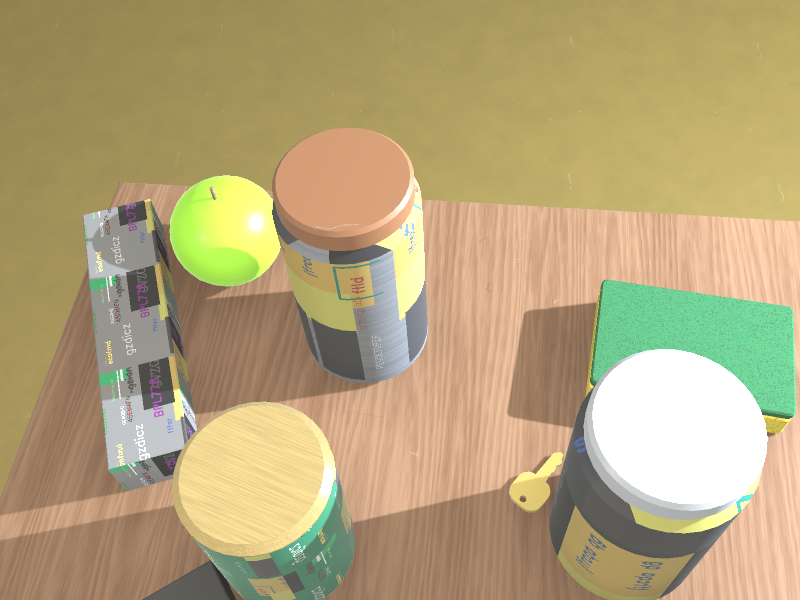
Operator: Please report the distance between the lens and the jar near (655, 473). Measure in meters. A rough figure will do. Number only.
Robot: 0.35
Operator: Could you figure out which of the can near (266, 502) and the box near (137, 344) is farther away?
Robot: box
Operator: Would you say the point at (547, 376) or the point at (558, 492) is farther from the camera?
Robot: point at (547, 376)
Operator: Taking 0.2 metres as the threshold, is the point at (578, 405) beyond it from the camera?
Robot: Yes
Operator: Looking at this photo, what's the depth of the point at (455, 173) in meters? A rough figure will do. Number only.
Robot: 1.64
